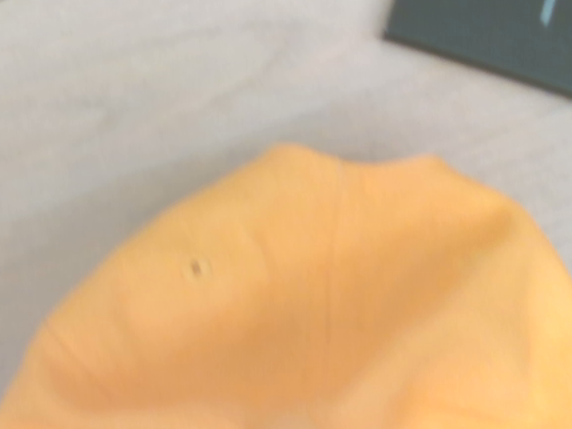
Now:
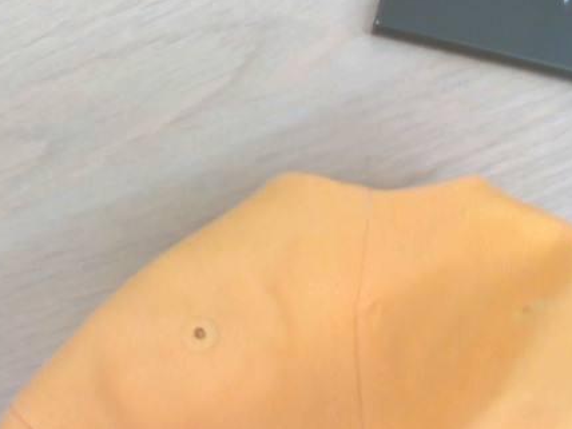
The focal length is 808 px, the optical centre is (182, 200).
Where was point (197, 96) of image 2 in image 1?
[232, 82]
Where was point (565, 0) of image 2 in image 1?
[545, 22]
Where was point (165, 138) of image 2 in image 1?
[203, 114]
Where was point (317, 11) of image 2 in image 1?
[338, 17]
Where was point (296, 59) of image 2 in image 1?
[317, 56]
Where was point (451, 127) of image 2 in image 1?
[442, 121]
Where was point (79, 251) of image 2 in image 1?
[126, 203]
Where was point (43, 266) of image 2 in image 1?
[95, 214]
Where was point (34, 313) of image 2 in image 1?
[85, 251]
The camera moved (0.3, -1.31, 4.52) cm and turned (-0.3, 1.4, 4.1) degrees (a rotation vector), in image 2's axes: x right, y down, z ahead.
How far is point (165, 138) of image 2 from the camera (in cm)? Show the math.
Same point in image 1: (203, 114)
Lens distortion: small
Corrected for the turn = (203, 114) rotated by (0.3, -1.4, -4.1) degrees = (177, 109)
Disparity in y = 109 - 138 = -29 px
Pixels from centre = 109 - 200 = -91 px
Depth = (focal length * move down - pixels from centre * move ahead) / disparity = (808 * (-1.31) - (-91) * 4.52) / (-29) = (-1058.48 - (-411.32)) / (-29) = -647.16 / (-29) = 22.3 cm
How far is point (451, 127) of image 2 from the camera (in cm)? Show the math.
Same point in image 1: (442, 121)
Lens distortion: small
Corrected for the turn = (442, 121) rotated by (0.3, -1.4, -4.1) degrees = (414, 100)
Disparity in x = 414 - 451 = -37 px
Pixels from centre = 414 - 182 = 232 px
Depth = (focal length * move right - pixels from centre * move ahead) / disparity = (808 * 0.3 - 232 * 4.52) / (-37) = (242.4 - 1048.64) / (-37) = -806.24 / (-37) = 21.8 cm
